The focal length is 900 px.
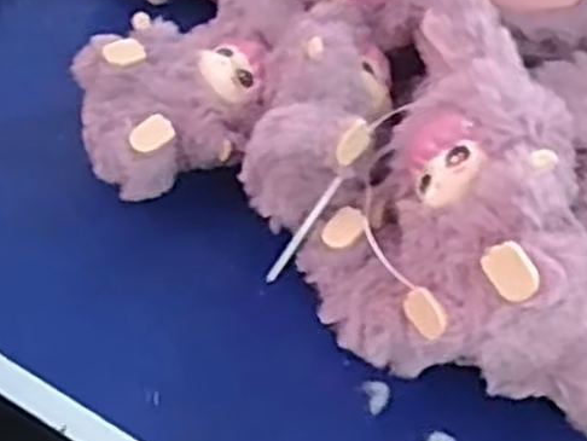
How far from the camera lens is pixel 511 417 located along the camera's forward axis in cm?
49.4

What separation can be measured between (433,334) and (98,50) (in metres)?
0.262

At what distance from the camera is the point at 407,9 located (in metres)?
0.548

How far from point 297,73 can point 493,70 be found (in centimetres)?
10.6

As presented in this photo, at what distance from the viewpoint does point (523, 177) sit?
0.417 metres

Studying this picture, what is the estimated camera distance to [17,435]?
0.527 metres

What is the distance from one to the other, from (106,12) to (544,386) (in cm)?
41.2

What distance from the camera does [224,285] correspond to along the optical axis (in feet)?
1.791

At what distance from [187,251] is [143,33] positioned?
0.139 meters

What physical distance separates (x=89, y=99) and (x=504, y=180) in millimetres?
256

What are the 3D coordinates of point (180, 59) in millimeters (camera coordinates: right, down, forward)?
(-71, -100, 565)

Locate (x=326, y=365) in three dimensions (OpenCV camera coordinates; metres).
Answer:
(0.018, 0.083, 0.519)

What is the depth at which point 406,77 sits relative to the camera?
604 millimetres

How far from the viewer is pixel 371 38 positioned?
569 mm

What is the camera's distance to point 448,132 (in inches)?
18.42

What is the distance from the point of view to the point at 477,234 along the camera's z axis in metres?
0.434

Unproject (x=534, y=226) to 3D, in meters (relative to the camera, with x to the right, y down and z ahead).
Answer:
(0.106, 0.004, 0.422)

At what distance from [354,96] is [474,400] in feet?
0.592
